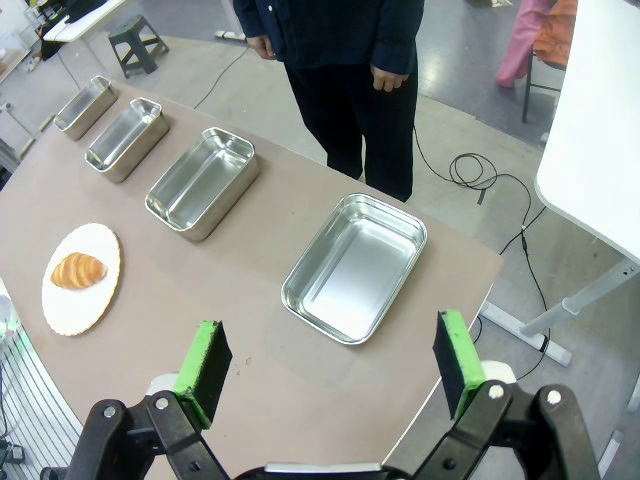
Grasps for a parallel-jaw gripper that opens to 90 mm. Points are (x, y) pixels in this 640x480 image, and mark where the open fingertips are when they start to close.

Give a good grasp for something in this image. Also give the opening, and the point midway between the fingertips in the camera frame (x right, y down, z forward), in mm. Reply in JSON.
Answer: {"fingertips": [[373, 232], [392, 201]], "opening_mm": 55, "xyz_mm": [86, -43, 493]}

